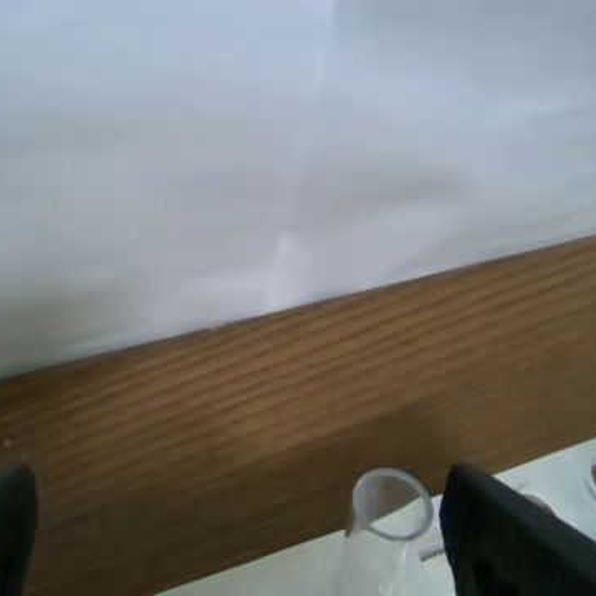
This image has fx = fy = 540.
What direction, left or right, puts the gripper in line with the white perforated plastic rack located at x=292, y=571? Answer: right
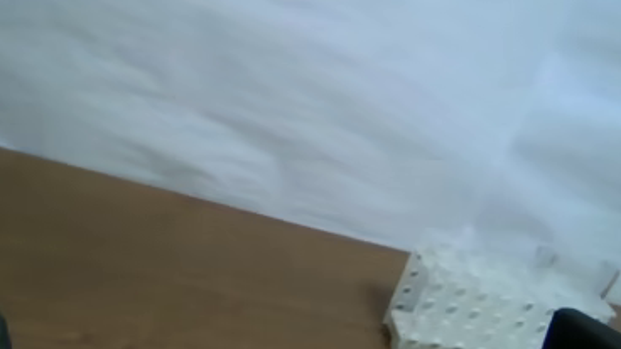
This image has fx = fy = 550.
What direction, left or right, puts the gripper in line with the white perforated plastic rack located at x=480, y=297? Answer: right
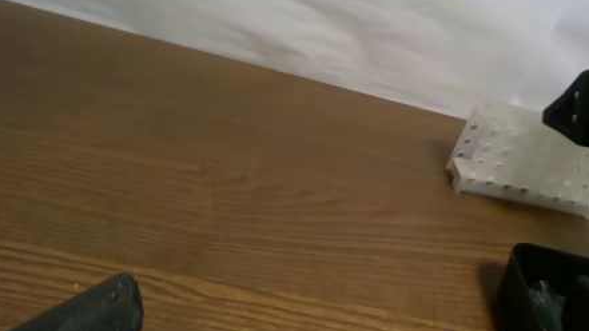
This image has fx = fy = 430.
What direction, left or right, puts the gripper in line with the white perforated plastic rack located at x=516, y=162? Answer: right
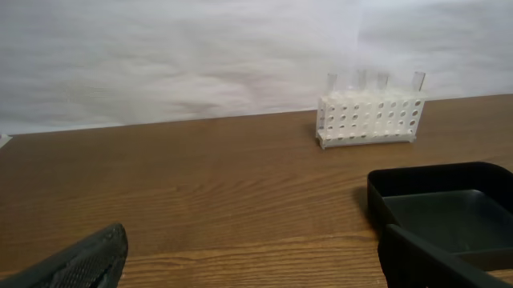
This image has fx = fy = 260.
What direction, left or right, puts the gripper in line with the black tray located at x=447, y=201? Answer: right
